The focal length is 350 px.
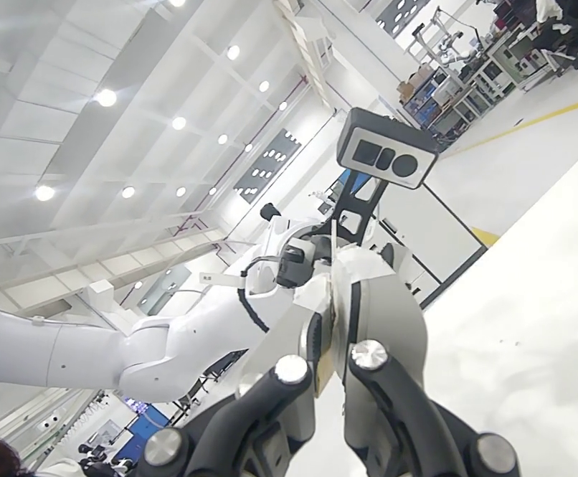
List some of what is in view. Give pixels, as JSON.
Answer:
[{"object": "key", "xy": [325, 363]}]

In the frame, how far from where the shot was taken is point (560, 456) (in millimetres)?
194

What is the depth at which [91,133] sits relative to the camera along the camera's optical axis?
377.5 cm

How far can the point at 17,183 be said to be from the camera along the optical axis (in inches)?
136.96

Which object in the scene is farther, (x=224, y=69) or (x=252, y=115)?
(x=252, y=115)

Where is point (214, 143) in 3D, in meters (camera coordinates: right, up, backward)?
(-1.129, 1.453, -5.617)

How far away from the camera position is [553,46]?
361.0cm

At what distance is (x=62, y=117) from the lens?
10.975 feet

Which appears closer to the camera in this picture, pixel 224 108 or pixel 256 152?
pixel 224 108

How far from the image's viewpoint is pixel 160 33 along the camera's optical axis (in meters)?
3.55

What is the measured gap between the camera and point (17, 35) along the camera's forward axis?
2.60m

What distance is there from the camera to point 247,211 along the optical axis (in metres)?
6.03

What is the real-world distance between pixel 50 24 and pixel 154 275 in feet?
13.62

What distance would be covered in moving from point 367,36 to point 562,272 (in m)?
4.97

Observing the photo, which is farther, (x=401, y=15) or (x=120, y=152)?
(x=401, y=15)

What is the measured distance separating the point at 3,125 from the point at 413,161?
3.75m

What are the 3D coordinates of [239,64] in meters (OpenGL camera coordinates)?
(-0.653, 2.359, -4.991)

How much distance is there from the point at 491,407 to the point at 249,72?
562.0cm
